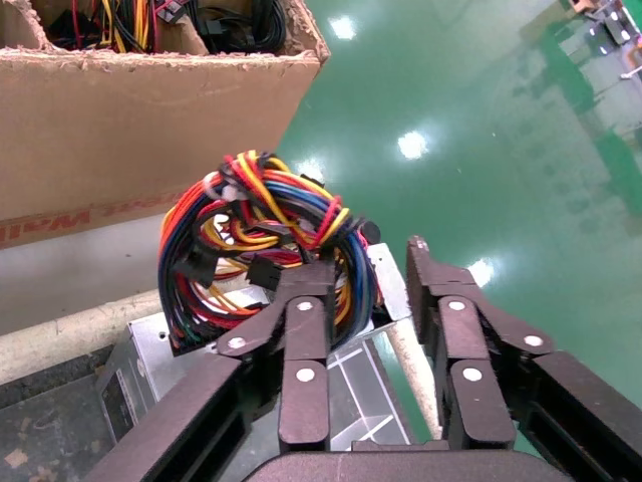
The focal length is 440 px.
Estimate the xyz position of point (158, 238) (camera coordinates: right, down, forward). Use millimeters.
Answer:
(-182, -3, 503)

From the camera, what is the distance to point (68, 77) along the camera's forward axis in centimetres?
23.8

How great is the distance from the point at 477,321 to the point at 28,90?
0.248m

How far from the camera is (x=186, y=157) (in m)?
0.356

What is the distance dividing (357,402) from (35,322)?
31.3 cm

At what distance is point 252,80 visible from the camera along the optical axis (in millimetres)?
322

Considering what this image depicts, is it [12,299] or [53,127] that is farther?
[12,299]

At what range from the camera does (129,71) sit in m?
0.256

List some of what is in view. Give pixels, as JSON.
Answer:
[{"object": "wires", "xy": [258, 231]}]

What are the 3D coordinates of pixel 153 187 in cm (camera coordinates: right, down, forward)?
(-13.7, -4.4, 36.8)

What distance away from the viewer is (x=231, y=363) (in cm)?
9.2

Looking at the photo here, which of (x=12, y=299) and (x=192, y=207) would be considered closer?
(x=192, y=207)

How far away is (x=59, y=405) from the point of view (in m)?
0.326

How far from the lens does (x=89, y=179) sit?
317mm

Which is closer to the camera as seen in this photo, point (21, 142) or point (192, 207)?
point (192, 207)

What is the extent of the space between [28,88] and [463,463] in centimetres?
26.5

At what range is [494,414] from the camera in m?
0.075

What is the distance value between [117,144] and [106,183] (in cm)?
4.4
